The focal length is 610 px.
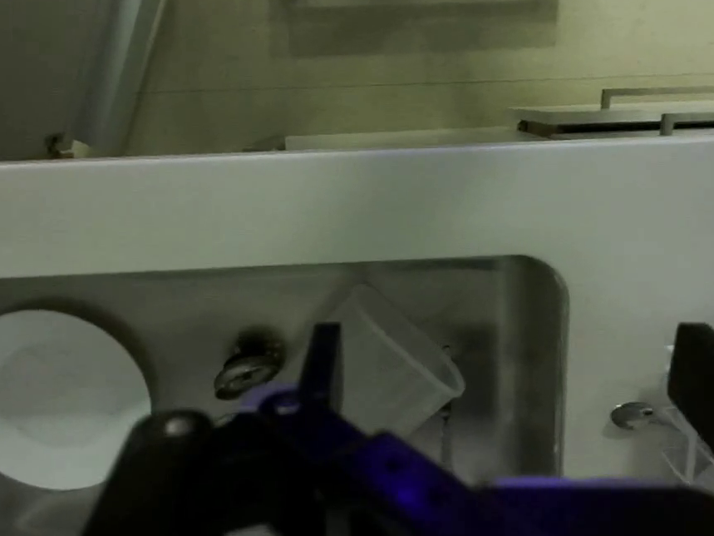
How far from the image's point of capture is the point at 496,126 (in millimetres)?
1375

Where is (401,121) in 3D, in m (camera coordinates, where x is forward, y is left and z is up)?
(1.375, -0.100, 0.329)

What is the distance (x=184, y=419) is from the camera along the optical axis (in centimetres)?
11.0

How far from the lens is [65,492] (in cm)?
79.7

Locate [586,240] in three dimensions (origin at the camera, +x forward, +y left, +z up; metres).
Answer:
(0.544, -0.209, 0.025)

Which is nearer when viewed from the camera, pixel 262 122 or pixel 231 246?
pixel 231 246

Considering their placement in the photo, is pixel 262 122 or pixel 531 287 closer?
pixel 531 287

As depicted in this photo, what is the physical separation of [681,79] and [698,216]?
0.98m

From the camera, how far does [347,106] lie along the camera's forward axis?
1367 millimetres

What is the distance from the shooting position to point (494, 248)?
0.55 meters

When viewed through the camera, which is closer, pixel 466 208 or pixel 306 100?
pixel 466 208

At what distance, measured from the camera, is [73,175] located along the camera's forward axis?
1.766 ft

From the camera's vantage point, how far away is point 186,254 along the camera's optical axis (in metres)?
0.56

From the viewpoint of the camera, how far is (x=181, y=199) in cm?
54.2

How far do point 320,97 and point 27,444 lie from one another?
2.963ft

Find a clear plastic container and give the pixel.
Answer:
[386,366]

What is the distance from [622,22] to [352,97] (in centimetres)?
61.3

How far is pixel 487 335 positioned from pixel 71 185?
47.4cm
